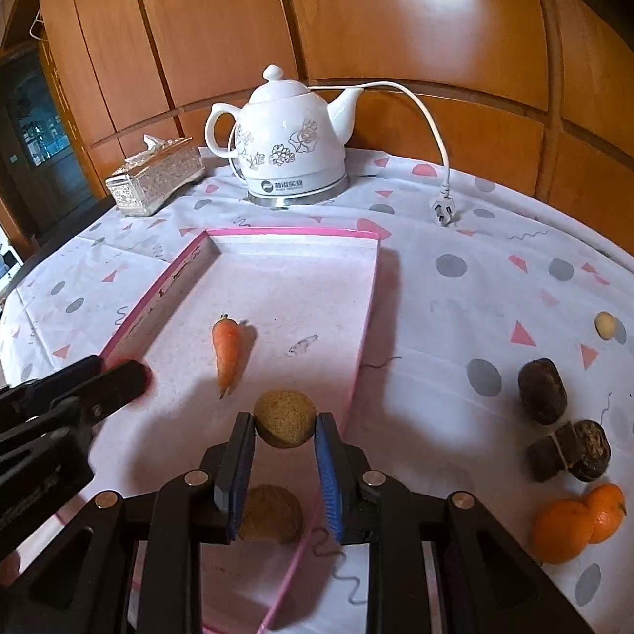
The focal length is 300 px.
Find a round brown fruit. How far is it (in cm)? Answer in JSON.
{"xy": [286, 418], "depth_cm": 11.4}
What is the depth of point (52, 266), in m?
0.45
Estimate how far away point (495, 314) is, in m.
0.20
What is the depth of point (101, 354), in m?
0.21
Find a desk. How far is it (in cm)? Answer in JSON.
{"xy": [461, 303], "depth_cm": 21.5}
